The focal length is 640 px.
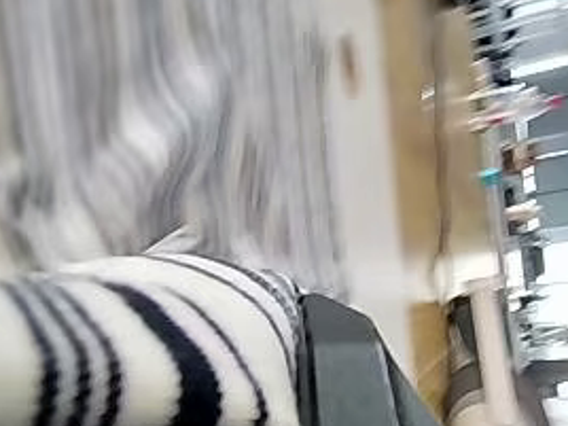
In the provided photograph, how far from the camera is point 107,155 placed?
7.15 inches

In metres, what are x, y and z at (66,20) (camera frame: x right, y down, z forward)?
(-0.057, -0.050, 0.176)

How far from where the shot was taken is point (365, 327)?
0.256ft

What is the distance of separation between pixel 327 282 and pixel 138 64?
0.599ft

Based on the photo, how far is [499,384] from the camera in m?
0.669

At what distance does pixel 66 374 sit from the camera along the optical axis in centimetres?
6.9

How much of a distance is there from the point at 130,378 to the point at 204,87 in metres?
0.184

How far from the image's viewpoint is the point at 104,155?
18.1 centimetres

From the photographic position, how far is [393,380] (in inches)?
2.74

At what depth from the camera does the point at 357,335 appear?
0.075 metres

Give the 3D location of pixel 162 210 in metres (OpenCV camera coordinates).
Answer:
(-0.038, 0.000, 0.200)

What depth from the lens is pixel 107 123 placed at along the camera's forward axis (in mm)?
184

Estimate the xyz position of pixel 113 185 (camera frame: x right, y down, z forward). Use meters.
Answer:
(-0.047, -0.007, 0.181)

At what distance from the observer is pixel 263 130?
29.3 cm

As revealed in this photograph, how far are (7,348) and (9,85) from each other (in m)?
0.101
